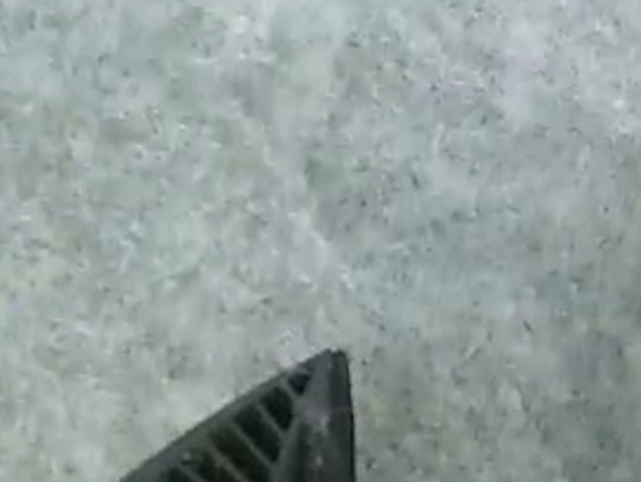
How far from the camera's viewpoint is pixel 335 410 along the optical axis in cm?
12.5

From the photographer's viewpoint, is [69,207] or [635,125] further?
[635,125]

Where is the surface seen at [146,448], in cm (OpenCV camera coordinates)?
(-2.4, 2.9, 15.1)

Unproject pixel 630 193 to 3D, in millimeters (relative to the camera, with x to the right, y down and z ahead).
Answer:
(54, -8, 178)

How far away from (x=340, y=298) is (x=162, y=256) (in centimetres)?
2.7

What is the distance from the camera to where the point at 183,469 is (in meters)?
0.110

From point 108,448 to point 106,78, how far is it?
5.6 cm

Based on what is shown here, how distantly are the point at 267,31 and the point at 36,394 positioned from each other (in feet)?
0.220

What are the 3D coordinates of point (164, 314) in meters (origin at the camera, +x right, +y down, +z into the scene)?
(-0.022, 0.011, 0.157)

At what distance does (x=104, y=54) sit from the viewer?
16.8 centimetres

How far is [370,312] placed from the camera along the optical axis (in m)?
0.163

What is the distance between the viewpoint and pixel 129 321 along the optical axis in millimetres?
156

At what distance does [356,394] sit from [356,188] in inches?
1.30

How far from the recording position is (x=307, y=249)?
16.4 centimetres

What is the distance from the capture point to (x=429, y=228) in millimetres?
169

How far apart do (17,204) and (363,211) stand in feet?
0.167

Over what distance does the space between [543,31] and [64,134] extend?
8.4 centimetres

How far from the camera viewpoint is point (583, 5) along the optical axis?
7.41 inches

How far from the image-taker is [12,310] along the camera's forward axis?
0.504 feet
